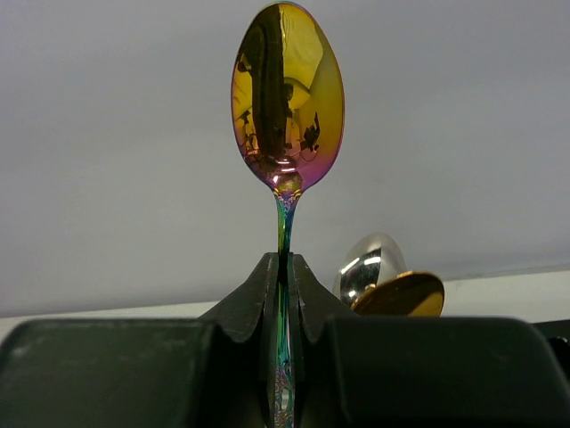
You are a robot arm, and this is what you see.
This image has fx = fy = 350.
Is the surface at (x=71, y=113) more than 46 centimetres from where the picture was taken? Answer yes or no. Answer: No
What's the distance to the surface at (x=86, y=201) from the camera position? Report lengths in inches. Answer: 14.1 inches
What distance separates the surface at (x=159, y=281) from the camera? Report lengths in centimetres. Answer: 42.3 centimetres
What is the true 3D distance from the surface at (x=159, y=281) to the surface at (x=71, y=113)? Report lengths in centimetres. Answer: 21.1 centimetres
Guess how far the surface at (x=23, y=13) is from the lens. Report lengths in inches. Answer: 10.2 inches
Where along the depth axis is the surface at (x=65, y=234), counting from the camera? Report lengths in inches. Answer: 15.2 inches
